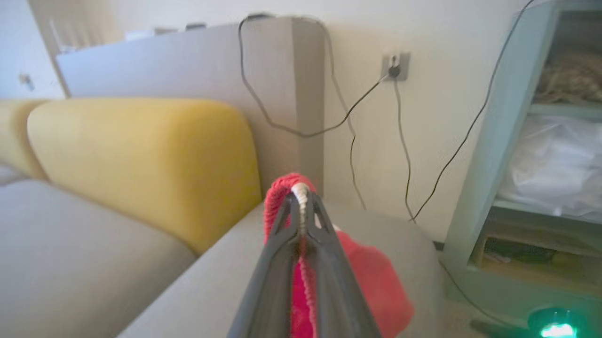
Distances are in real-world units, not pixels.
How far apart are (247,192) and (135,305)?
1.265ft

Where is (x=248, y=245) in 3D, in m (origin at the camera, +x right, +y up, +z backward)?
(-0.120, -0.200, -0.544)

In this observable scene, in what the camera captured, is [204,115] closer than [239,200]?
Yes

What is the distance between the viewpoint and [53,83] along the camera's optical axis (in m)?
1.525

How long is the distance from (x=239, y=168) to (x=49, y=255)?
52.0cm

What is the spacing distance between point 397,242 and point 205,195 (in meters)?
0.513

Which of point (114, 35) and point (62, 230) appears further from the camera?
point (114, 35)

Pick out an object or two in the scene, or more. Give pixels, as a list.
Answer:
- crumpled white bag [555,173]
- yellow back cushion [141,159]
- red garment [371,277]

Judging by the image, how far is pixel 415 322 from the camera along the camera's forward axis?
1.251 ft

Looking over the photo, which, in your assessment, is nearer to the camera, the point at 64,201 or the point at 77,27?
the point at 64,201

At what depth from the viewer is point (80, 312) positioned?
1.470ft

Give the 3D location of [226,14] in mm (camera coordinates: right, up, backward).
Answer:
(-310, 633, -978)

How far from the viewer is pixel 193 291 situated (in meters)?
0.437

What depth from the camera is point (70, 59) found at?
1.301 meters

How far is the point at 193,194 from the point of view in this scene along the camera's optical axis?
2.018 ft

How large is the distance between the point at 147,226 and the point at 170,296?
11.94 inches

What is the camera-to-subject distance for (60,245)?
57.9 centimetres

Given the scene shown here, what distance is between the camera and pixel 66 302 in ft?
1.472
